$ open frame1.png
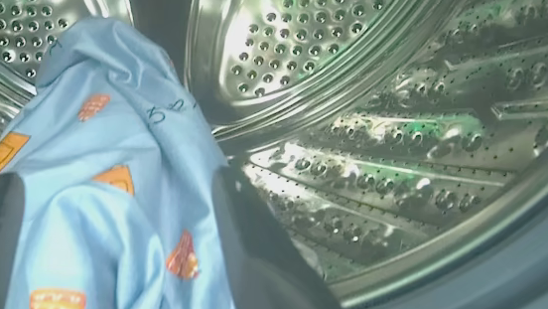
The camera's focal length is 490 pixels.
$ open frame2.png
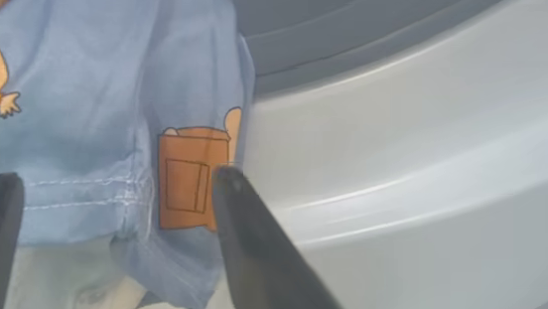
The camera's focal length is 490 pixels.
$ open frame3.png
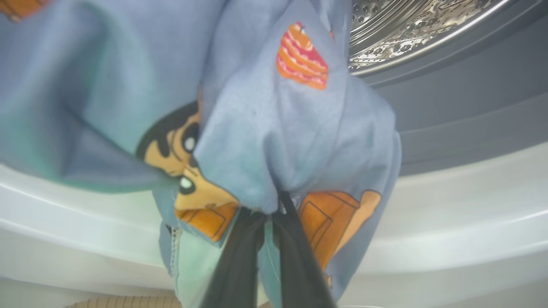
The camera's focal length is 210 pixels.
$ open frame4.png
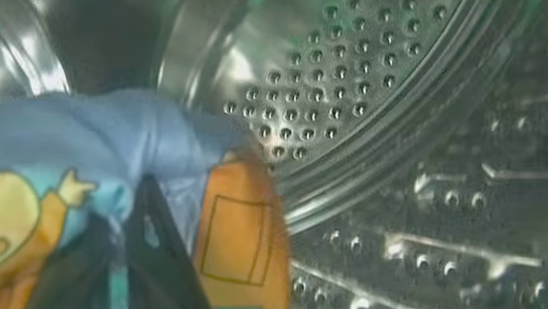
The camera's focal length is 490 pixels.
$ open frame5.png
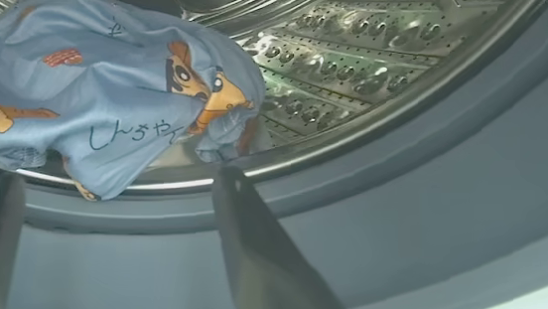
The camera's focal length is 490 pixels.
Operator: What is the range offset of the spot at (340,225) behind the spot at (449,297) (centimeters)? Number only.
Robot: 3.5
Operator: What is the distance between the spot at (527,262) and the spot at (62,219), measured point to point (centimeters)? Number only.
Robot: 16.5
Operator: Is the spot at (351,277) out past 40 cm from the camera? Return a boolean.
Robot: false
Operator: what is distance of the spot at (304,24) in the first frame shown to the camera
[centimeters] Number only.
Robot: 42.1
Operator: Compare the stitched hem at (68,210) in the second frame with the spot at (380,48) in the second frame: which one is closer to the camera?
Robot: stitched hem at (68,210) in the second frame
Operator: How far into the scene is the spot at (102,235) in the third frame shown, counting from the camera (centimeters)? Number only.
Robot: 11.4
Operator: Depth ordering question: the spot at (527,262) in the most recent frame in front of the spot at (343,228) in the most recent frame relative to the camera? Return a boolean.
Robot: true
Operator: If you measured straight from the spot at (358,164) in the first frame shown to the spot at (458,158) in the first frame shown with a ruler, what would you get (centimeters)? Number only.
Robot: 7.3
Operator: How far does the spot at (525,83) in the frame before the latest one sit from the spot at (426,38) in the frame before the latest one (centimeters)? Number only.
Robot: 5.6
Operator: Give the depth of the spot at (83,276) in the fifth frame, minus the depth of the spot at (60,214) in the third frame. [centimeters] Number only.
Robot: 8.7
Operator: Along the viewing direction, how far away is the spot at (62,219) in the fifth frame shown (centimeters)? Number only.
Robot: 20.3
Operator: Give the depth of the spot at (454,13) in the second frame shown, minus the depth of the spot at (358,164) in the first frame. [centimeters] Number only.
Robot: -24.9
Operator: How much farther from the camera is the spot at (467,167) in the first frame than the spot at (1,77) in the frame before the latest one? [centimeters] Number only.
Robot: 7.1
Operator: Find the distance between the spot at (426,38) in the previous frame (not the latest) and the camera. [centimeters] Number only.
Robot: 31.5
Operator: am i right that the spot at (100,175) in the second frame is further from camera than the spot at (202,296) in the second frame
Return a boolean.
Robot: false
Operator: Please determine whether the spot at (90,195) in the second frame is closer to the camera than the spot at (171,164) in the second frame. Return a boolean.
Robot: true
